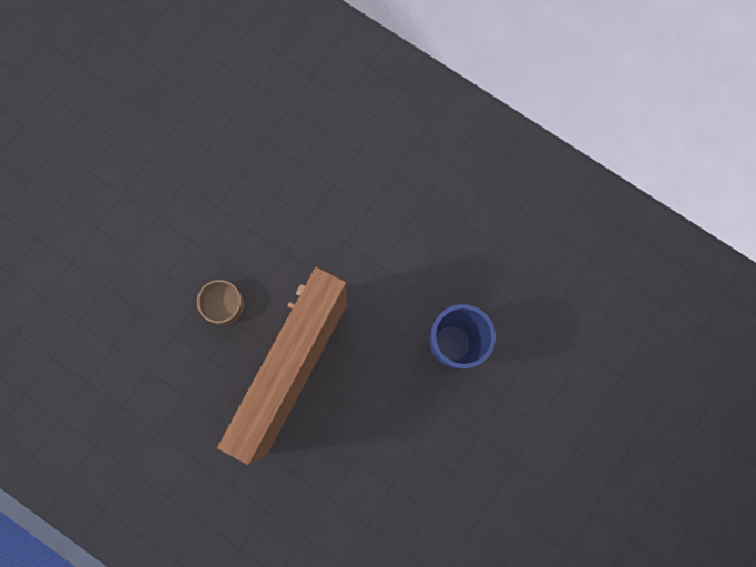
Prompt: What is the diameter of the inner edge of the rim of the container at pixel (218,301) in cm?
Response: Around 3.8 centimeters

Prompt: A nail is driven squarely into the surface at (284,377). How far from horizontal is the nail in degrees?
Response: Around 90 deg

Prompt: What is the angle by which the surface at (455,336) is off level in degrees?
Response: Around 0 deg

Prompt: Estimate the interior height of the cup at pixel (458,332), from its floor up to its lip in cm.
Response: Around 7.0 centimeters

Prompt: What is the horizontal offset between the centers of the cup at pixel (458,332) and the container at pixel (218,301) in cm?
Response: Around 22.8 centimeters

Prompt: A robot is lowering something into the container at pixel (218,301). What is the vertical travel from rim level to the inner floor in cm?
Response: Around 2.1 centimeters

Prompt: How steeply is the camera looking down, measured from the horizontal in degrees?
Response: Around 80 deg

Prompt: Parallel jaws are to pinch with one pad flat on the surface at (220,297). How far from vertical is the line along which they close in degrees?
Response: Around 0 deg

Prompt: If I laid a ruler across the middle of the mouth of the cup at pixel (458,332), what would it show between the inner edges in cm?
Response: Around 4.9 centimeters

